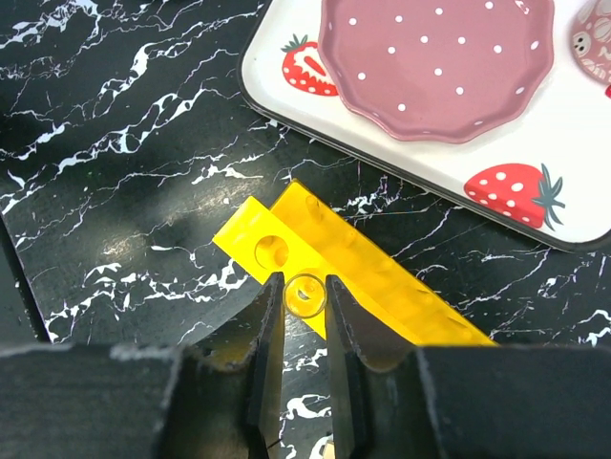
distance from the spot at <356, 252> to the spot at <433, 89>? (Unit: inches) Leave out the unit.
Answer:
6.2
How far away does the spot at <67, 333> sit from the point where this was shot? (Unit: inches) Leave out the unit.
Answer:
13.0
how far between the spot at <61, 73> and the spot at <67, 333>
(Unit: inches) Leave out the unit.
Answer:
9.6
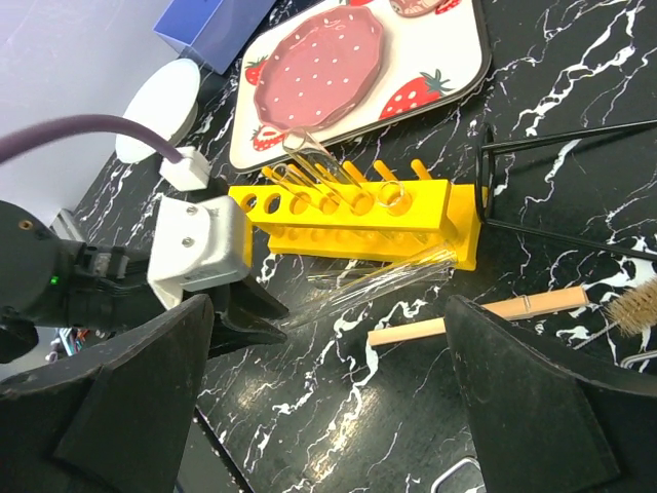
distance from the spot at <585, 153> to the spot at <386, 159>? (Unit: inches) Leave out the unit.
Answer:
7.4
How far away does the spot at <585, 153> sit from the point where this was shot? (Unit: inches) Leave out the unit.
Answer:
13.1
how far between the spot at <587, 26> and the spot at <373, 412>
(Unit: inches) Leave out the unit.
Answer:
16.0
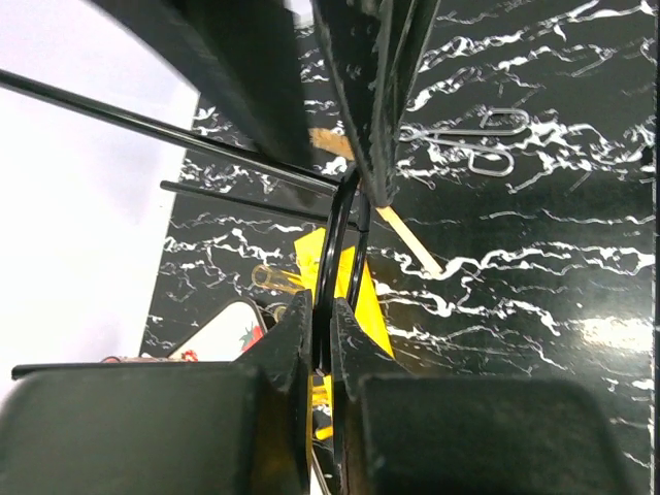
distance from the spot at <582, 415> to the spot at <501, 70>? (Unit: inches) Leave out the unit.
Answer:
20.1
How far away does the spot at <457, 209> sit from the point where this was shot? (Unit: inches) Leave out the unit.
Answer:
17.7
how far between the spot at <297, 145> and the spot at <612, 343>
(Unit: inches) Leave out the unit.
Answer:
13.8
